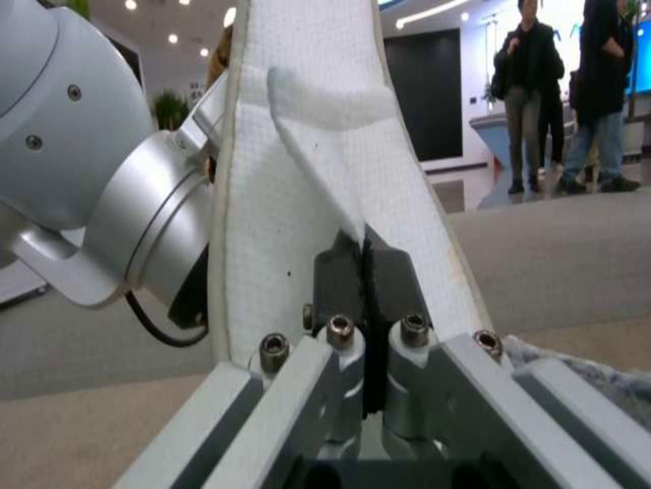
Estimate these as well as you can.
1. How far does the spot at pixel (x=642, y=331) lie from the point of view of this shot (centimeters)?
I'd say 99.2cm.
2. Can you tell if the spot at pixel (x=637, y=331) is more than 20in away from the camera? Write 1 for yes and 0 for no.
1
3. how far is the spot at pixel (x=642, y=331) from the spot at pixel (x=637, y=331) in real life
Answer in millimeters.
I get 13mm.
